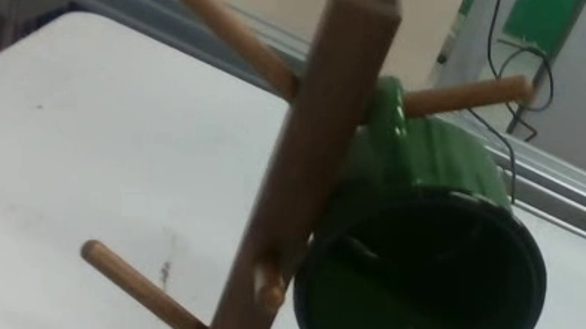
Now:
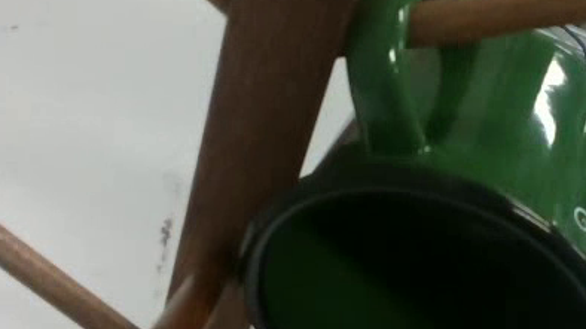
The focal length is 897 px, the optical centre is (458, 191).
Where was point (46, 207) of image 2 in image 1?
[71, 250]
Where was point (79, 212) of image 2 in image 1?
hidden
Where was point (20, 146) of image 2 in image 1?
[48, 202]
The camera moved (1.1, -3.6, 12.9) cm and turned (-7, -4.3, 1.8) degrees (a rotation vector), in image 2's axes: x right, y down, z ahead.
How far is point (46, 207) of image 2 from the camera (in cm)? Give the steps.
In image 1: (71, 250)
Lens distortion: small
With the camera's turn undone = (71, 250) rotated by (7, 4.3, -1.8) degrees = (149, 151)
Disparity in x = 149 - 46 = 103 px
Pixels from centre = 149 - 458 = -309 px
Depth = (focal length × move right - pixels from centre × move ahead) / disparity = (897 × 1.1 - (-309) × 12.9) / 103 = (986.7 - (-3986.1)) / 103 = 4972.8 / 103 = 48.3 cm
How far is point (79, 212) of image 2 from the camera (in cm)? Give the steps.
In image 1: hidden, so can't triangulate
Depth ≈ 48.2 cm
